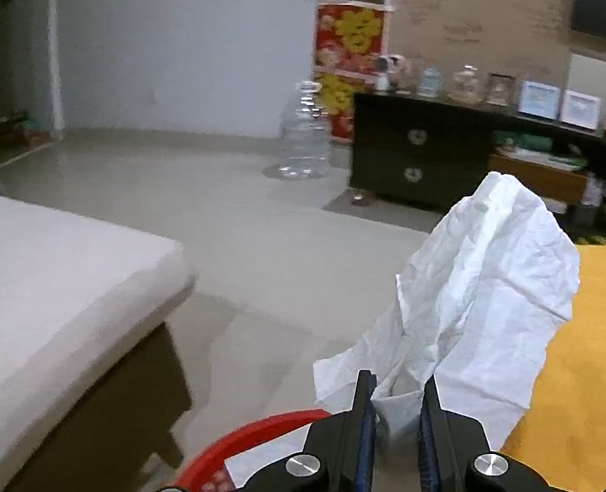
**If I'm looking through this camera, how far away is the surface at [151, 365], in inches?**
Roughly 20.9 inches.

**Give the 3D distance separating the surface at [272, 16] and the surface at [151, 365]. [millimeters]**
Roughly 1920 millimeters.

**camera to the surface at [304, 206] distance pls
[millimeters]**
Roughly 1663 millimeters.

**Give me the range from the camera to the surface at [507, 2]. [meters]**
Roughly 1.409 meters.

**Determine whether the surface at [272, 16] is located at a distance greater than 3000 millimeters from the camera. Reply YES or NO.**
NO.

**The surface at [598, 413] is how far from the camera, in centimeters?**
Roughly 28.1 centimeters.

